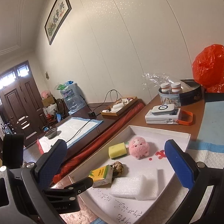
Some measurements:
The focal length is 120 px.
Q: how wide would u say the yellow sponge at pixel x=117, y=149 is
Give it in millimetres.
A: 62 mm.
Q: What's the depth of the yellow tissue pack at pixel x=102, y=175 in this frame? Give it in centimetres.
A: 26.0 cm.
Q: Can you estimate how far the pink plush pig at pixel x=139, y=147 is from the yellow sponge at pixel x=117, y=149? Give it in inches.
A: 3.0 in.
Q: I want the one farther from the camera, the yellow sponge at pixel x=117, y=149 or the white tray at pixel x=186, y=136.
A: The yellow sponge.
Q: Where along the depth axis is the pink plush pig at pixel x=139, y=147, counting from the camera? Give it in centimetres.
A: 32.3 cm.
